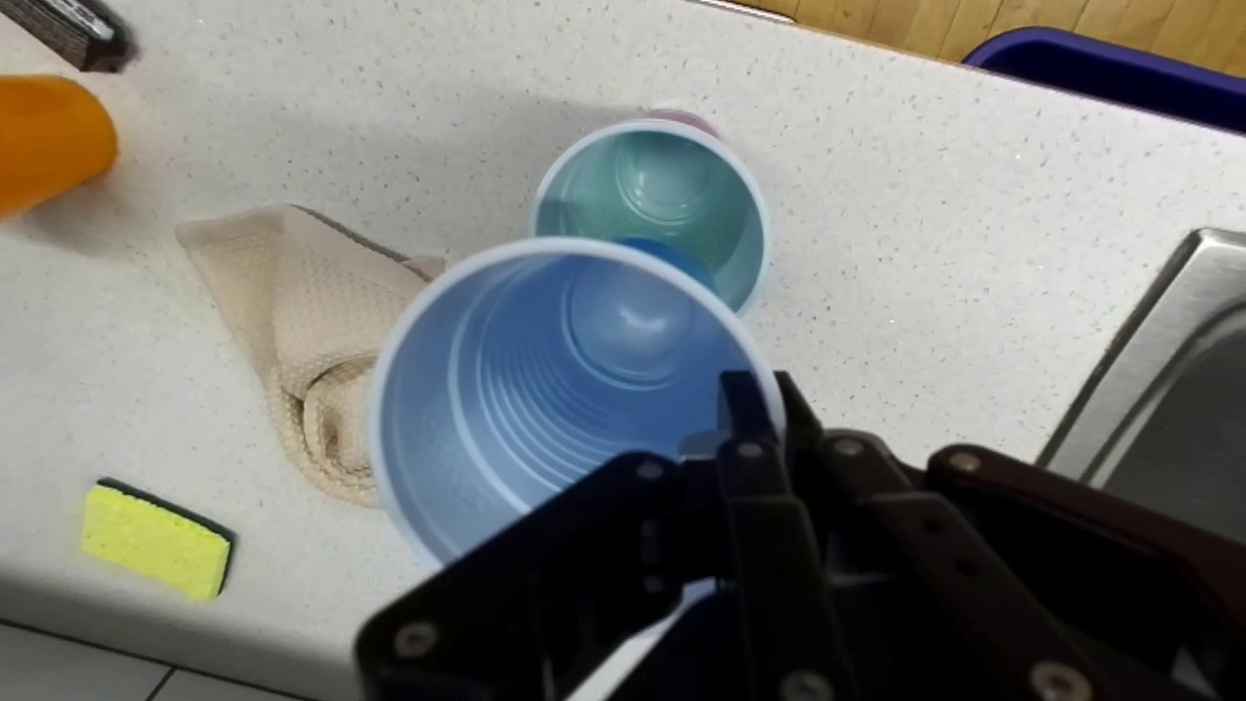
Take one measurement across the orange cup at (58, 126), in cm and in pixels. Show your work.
Real size ≈ 6.2 cm
Opposite edges: (58, 77), (58, 194)
Apparent size = 194 − 77 = 117 px
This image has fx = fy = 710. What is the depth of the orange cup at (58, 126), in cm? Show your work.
Depth = focal length × real size ÷ apparent size = 710 × 6.2 ÷ 117 = 37.6 cm
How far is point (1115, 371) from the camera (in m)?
0.40
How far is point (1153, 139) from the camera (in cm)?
34.3
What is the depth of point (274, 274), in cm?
43.7
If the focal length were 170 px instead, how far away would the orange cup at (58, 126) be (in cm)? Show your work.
Depth = focal length × real size ÷ apparent size = 170 × 6.2 ÷ 117 = 9.0 cm
